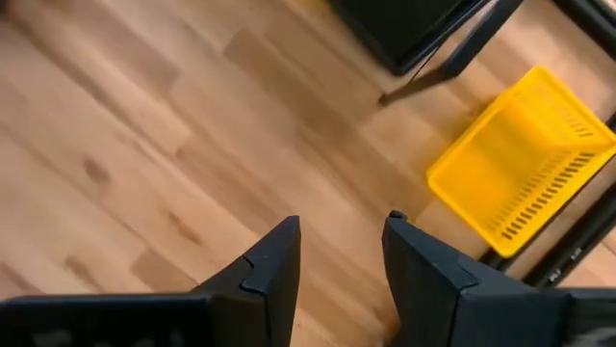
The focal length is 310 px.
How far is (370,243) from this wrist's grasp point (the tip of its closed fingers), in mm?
273

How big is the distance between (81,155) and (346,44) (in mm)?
326

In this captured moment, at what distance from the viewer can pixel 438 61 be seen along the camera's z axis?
349mm

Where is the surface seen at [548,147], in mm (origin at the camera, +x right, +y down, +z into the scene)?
(268, -31, 352)

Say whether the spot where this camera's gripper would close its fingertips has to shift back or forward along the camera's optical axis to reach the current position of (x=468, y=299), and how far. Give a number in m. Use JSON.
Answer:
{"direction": "back", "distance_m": 0.052}

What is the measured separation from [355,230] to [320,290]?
0.274ft

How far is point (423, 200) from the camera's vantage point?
1.194 feet

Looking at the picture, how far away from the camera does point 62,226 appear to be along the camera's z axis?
360mm

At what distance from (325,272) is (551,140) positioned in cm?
29.9

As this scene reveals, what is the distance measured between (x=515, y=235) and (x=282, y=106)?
280mm

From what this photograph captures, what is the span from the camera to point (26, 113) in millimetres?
348

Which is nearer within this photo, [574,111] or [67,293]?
[574,111]

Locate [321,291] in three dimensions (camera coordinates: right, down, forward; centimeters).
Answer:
(1.0, 14.0, 37.3)

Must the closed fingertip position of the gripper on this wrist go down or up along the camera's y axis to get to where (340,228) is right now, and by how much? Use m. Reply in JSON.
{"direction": "down", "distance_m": 0.045}

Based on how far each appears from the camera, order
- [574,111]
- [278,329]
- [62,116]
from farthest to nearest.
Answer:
[62,116] > [574,111] > [278,329]

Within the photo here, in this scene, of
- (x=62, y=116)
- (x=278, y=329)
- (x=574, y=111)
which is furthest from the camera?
(x=62, y=116)

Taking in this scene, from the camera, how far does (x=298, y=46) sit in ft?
1.130

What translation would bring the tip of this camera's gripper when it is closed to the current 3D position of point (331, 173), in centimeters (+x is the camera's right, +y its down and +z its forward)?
(1.0, -2.0, 25.0)

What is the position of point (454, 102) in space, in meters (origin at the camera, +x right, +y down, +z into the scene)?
(0.161, -0.082, 0.353)

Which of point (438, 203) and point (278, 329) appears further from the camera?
point (438, 203)

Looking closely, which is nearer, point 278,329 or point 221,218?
point 278,329

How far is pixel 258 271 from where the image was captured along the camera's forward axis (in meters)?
0.066

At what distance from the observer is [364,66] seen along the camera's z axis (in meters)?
0.348

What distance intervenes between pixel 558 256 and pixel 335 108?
0.306 m

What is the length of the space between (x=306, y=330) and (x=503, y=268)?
241 millimetres

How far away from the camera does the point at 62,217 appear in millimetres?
359

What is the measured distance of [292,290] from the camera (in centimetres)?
8.4
